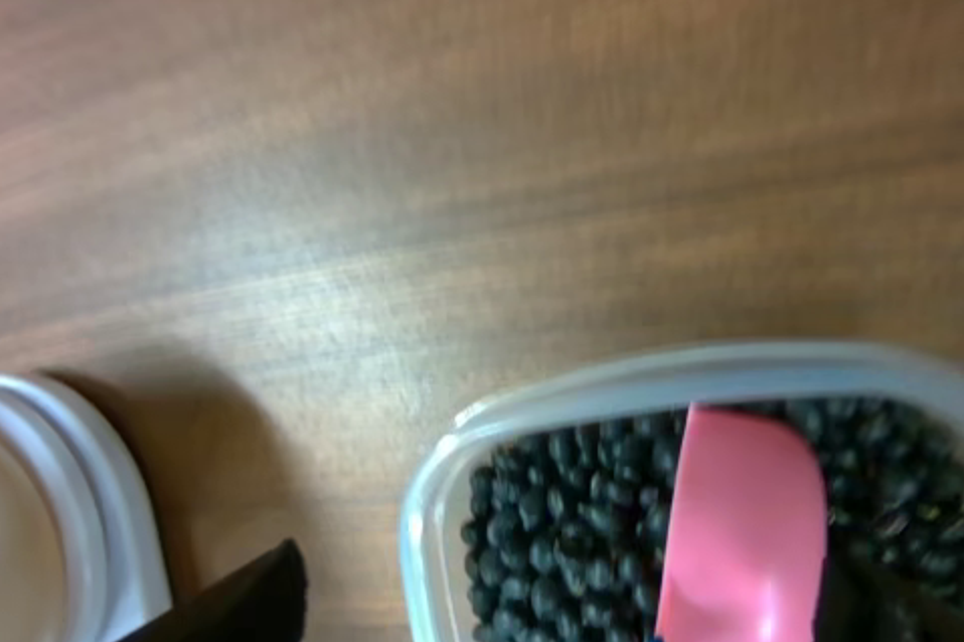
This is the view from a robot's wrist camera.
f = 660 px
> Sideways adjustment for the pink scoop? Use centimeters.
4.0 cm right.
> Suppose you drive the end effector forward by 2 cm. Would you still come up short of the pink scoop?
Yep.
